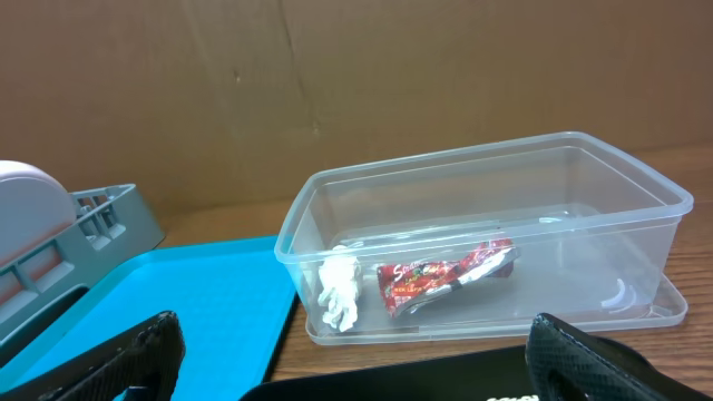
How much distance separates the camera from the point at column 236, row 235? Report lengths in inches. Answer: 22.7 inches
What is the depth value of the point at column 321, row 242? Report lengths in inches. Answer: 16.5 inches
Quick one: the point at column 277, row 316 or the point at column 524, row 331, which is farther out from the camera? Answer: the point at column 277, row 316
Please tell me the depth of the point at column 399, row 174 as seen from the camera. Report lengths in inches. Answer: 17.1 inches
